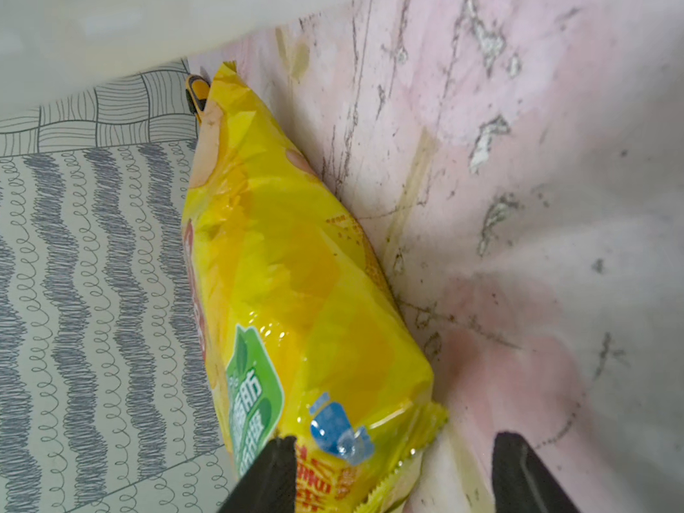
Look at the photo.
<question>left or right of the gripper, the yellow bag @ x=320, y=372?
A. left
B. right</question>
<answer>A</answer>
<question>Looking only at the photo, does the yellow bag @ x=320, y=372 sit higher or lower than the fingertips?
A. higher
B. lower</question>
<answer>A</answer>
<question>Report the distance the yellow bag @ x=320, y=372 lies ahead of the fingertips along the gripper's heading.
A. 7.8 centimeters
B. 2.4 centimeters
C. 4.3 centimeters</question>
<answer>B</answer>
